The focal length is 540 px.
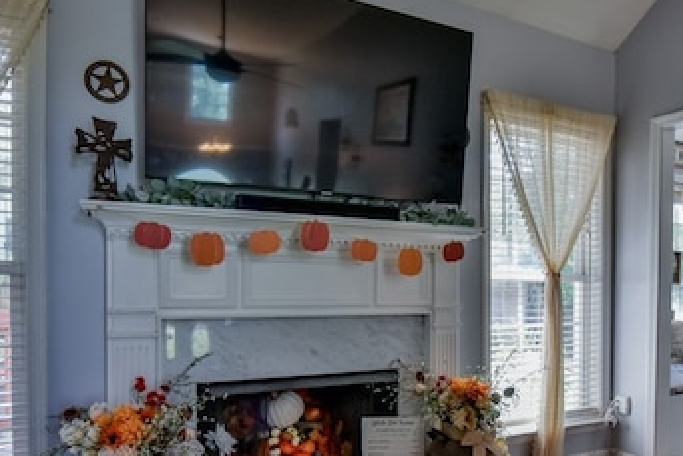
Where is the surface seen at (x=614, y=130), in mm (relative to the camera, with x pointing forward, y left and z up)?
(3484, -1751, 601)

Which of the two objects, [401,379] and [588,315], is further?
[588,315]

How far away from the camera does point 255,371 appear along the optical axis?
7.93 feet

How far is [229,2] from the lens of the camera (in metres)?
2.41

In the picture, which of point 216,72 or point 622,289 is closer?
point 216,72

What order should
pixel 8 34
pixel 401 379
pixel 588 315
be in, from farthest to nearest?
pixel 588 315 > pixel 401 379 > pixel 8 34

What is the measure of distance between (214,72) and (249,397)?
4.79 feet

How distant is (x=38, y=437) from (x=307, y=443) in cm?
109

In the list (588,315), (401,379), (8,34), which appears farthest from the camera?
(588,315)

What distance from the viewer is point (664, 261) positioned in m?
3.18

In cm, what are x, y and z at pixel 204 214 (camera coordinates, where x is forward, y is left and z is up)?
(227, 56, 4)

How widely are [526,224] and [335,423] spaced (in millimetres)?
1574

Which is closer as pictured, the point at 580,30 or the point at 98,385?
the point at 98,385

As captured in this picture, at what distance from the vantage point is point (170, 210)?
222cm

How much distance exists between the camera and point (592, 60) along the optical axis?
11.6ft

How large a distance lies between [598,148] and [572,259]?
2.30ft

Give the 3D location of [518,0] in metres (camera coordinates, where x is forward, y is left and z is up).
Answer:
(3.18, -1.00, 1.24)

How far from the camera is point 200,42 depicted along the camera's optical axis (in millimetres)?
2361

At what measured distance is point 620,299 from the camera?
3359 mm

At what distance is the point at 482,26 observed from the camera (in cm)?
318

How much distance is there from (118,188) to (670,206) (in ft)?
10.1

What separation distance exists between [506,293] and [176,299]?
1850mm

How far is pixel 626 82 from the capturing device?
3512 mm
